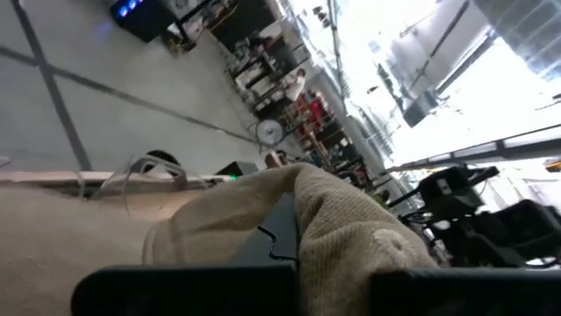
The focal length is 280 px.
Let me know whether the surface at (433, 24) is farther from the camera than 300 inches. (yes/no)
No.

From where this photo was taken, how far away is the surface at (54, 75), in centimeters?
I'd estimate 179 centimeters.

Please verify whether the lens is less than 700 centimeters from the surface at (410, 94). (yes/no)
Yes.

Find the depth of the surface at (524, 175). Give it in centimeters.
Its depth is about 336 centimeters.

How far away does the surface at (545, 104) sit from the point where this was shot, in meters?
2.18 meters.

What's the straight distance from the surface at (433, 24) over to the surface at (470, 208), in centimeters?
Looks like 402 centimeters.

